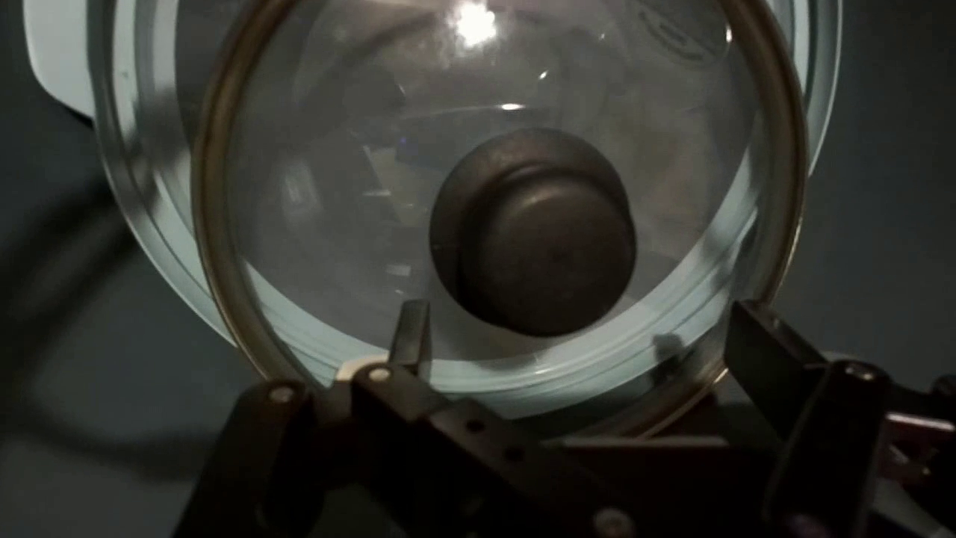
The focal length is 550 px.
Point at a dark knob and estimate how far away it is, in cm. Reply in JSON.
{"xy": [532, 225], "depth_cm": 13.5}
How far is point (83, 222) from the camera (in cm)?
16.1
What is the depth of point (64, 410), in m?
0.178
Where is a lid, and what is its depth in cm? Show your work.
Pixel: (565, 109)
Edge pixels: (194, 212), (799, 212)
Size in the image = 799 - 194 = 605 px
Actual size ≈ 18.9 cm
Depth = focal length × actual size / size in the image = 550 × 18.9 / 605 = 17.2 cm
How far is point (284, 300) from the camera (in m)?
0.175
